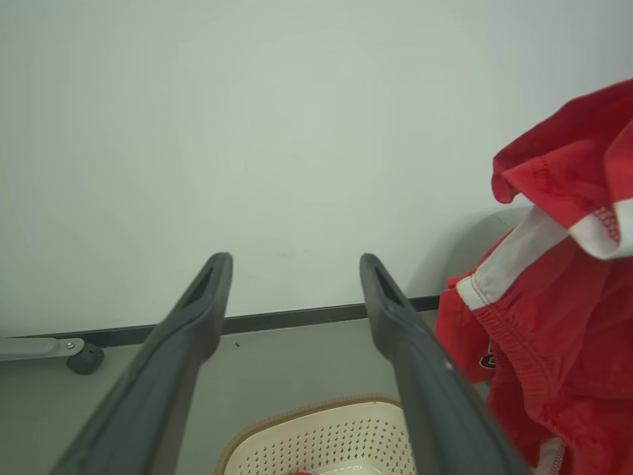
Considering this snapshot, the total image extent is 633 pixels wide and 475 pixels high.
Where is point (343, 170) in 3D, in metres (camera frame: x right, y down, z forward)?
(0.049, -0.121, 0.587)

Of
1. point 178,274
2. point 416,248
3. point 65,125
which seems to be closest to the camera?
point 65,125

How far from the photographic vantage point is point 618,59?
1.993 ft

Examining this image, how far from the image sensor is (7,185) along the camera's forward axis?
0.45 metres

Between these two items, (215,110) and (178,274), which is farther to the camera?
(178,274)

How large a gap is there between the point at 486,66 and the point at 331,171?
12.23 inches

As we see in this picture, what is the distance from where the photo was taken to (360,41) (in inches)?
19.15

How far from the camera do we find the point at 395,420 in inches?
18.24

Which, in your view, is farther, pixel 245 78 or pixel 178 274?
pixel 178 274

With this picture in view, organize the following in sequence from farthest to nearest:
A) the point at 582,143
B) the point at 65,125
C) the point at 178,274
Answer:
the point at 178,274
the point at 65,125
the point at 582,143

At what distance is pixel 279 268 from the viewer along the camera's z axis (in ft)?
2.17

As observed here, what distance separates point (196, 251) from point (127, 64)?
1.035 ft

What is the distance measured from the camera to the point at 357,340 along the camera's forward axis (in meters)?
0.73

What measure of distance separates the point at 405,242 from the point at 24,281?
0.75m

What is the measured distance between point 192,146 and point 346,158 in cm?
26.1

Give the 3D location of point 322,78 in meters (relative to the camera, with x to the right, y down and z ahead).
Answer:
(0.009, -0.246, 0.499)

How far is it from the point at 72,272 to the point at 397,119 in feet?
2.12

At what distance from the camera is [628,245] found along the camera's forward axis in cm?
11.8

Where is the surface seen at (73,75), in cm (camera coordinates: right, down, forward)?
(-33.2, -22.4, 41.0)

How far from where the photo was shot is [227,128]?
50.0 centimetres

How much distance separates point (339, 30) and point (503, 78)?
1.011 feet

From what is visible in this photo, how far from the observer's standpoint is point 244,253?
24.37 inches

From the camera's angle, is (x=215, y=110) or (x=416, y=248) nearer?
(x=215, y=110)
